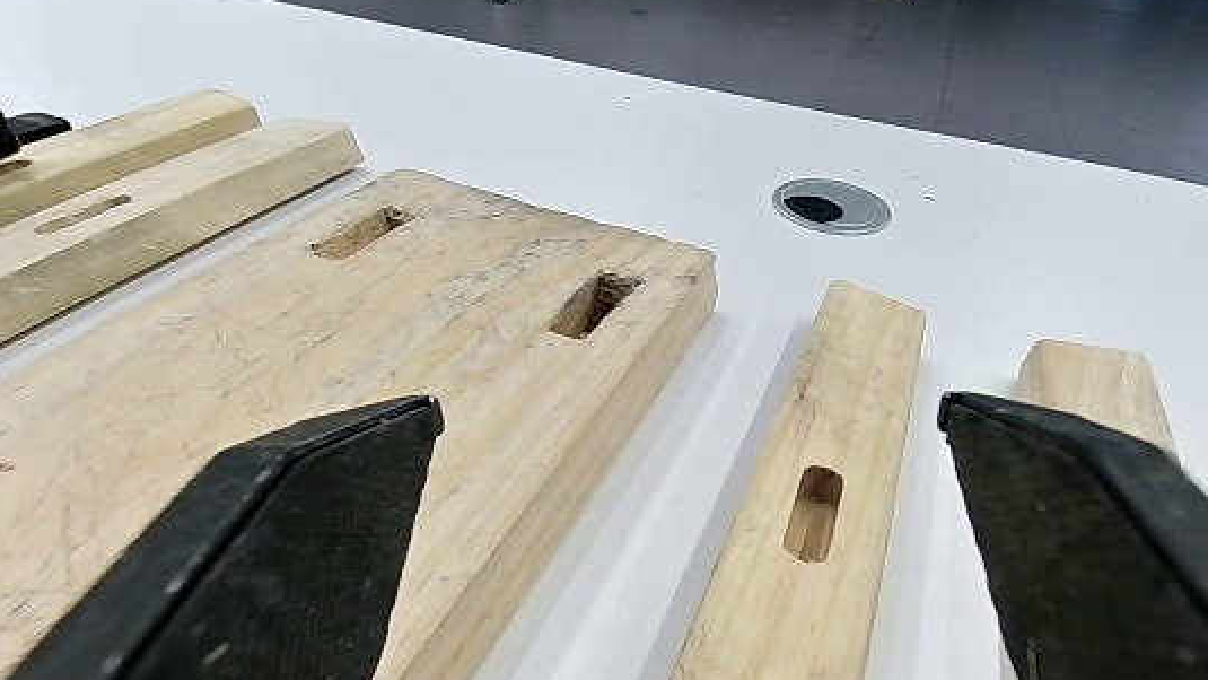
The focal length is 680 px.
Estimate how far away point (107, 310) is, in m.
0.23
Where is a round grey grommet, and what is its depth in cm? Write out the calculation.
Location: (834, 206)
Edges: (775, 206), (886, 206)
Apparent span = 886 - 775 = 111 px
Real span ≈ 5.9 cm
Distance = focal length * real span / apparent span = 680 * 5.9 / 111 = 36.1 cm
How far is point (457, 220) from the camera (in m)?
0.25
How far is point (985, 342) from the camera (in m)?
0.27
